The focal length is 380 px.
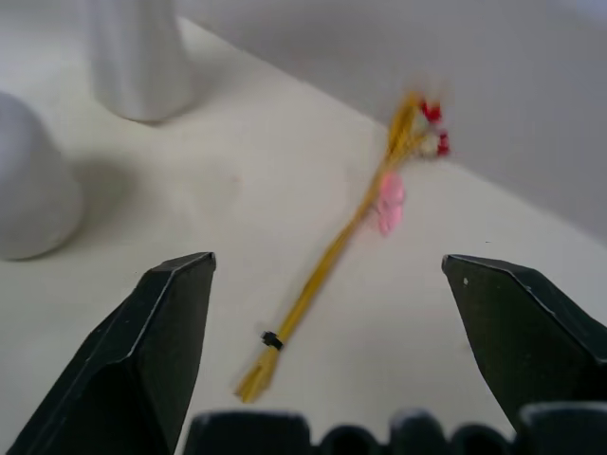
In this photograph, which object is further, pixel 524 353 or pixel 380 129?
pixel 380 129

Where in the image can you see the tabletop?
[228,217]

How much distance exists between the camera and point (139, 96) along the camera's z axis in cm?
27.6

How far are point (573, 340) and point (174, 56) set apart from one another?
28.6 centimetres

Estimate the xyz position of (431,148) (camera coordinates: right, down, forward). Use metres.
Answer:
(0.116, -0.071, 0.334)

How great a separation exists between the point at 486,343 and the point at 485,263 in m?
0.018

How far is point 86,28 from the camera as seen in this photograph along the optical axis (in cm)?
24.3

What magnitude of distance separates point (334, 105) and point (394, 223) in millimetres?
134

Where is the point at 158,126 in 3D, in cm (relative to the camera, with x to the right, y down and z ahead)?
(-11.6, -8.4, 30.6)

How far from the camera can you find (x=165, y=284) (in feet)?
0.235

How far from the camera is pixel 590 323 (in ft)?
0.206

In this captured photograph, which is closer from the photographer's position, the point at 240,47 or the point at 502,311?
the point at 502,311

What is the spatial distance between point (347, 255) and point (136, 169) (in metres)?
0.173

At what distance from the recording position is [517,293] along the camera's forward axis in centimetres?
7.3

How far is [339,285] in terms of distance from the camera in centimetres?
26.9

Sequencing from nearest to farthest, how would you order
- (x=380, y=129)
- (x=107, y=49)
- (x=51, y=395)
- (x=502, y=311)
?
(x=51, y=395) → (x=502, y=311) → (x=107, y=49) → (x=380, y=129)

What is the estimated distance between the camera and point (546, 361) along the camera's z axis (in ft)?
0.216

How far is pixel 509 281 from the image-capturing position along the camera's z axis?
0.244ft
